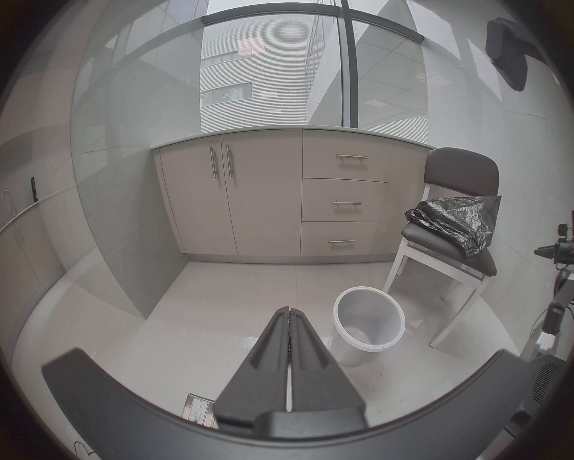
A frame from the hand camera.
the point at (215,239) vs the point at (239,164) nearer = point at (239,164)
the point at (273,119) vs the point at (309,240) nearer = point at (309,240)
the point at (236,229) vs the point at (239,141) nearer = point at (239,141)
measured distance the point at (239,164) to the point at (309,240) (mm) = 541
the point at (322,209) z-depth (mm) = 771
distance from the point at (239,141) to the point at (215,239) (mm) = 550
